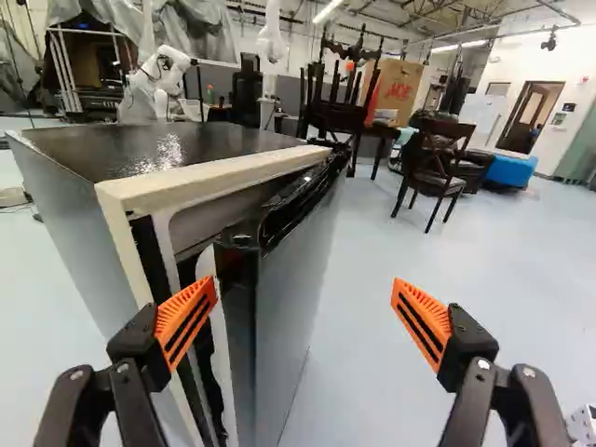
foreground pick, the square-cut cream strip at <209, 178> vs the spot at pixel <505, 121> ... The square-cut cream strip at <209, 178>
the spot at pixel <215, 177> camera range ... 25 cm
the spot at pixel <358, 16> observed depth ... 539 cm
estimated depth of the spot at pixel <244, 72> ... 221 cm
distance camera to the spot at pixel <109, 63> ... 358 cm
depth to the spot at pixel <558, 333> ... 117 cm
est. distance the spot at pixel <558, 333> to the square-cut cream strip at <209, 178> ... 185 cm
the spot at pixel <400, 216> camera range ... 227 cm
